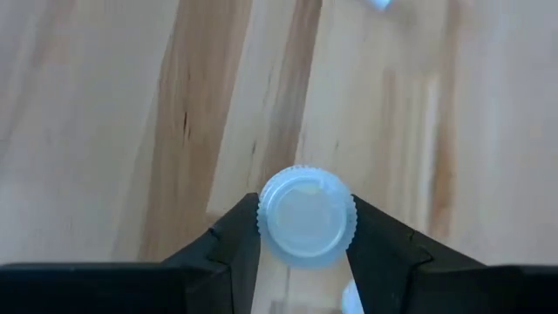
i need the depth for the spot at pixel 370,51 Around 18.7 cm.
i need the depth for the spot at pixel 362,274 Around 8.4 cm.
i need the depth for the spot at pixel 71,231 Around 15.0 cm.
